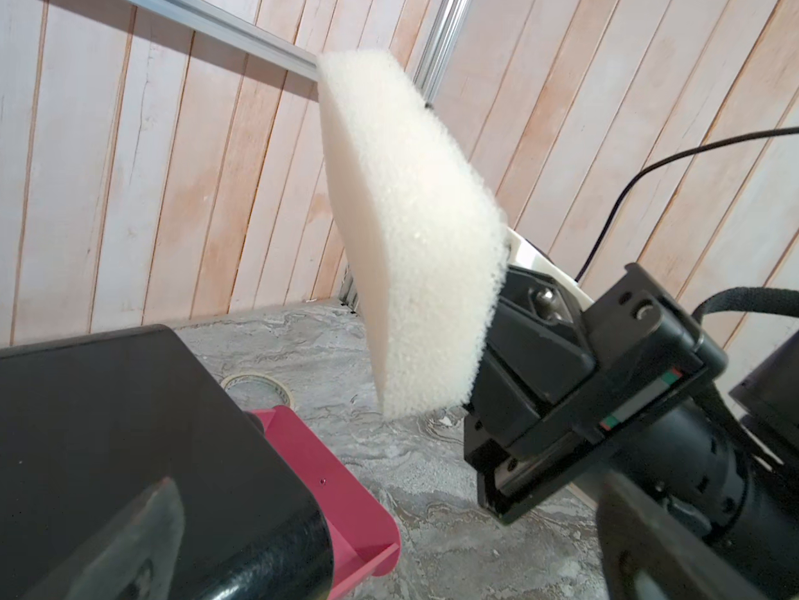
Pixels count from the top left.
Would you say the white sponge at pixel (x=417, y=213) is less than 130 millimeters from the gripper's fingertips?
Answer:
Yes.
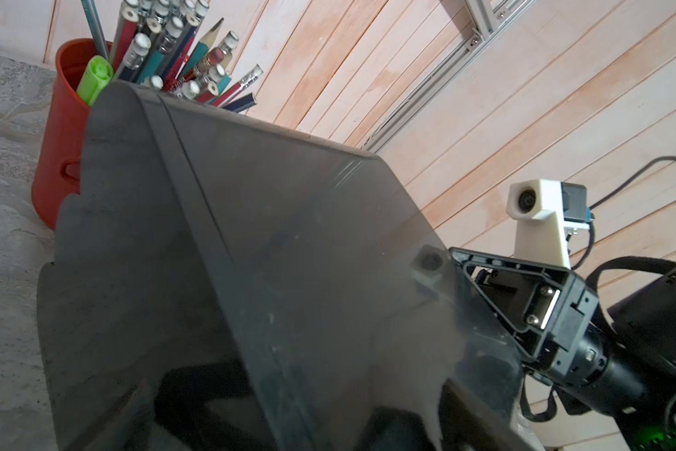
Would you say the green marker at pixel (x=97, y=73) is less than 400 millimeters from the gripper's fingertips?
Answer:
Yes.
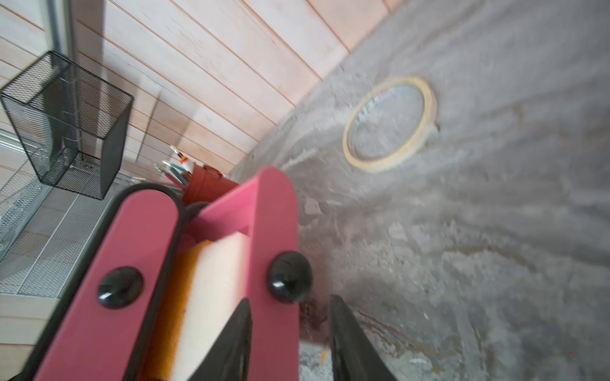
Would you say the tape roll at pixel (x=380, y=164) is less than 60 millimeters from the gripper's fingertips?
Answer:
No.
